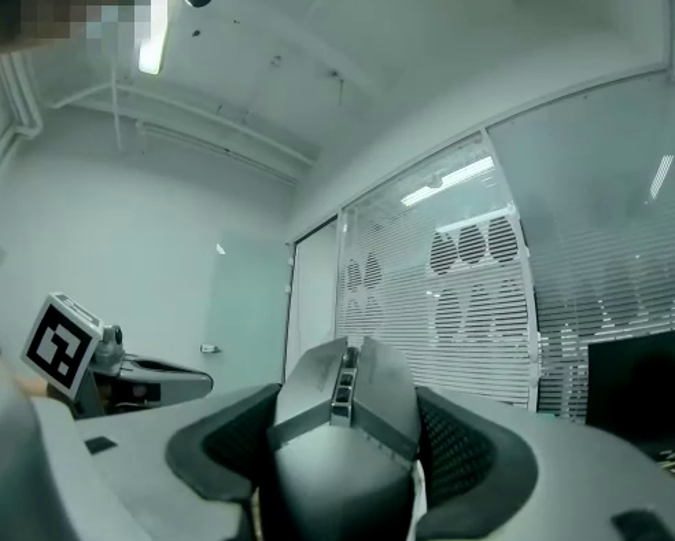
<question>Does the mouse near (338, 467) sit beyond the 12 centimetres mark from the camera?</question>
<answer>no</answer>
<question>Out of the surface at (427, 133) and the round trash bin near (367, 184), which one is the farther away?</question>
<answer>no round trash bin visible</answer>
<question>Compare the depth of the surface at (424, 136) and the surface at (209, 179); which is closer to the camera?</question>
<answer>the surface at (424, 136)</answer>
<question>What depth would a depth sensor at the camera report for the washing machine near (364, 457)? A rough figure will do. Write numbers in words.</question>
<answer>not in this picture</answer>
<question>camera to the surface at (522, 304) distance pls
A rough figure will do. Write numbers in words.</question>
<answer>sixty-five centimetres</answer>
